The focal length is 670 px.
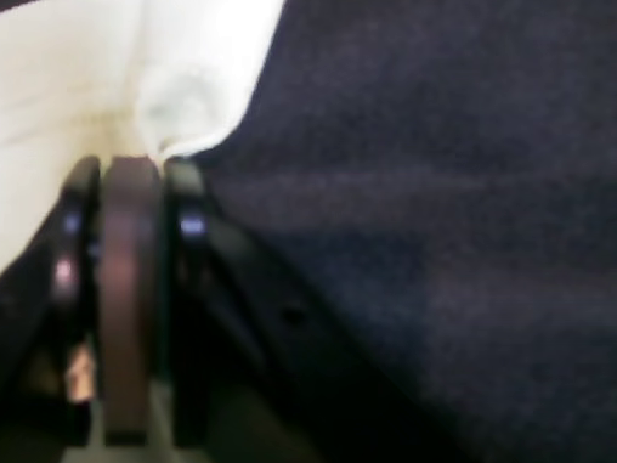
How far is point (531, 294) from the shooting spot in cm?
12.0

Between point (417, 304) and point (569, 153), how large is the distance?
0.03 metres

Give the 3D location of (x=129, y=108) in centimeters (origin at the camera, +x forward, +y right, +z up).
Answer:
(10.9, -3.0, 2.1)

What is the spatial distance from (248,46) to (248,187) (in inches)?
0.95

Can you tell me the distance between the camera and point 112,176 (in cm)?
9.4

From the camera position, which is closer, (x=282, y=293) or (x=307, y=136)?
(x=282, y=293)

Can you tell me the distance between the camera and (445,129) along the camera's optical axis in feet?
0.39

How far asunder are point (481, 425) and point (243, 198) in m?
0.06

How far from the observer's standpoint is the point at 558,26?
0.12 m

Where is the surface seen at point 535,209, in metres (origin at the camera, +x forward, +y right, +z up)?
(0.120, 0.035, 0.003)

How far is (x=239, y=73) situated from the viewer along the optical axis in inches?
4.58

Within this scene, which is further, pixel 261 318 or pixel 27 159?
pixel 27 159

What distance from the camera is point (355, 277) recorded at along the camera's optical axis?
0.390 ft

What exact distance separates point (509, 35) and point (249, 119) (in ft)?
0.14

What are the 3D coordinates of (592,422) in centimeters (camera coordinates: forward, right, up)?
(12.1, 4.5, -3.1)

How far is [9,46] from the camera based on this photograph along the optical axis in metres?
0.12

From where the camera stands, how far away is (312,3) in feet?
0.39

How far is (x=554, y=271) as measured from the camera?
0.394 feet

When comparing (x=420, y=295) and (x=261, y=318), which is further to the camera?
(x=420, y=295)

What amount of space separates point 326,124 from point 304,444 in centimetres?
6.5

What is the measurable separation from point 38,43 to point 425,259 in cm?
7.8
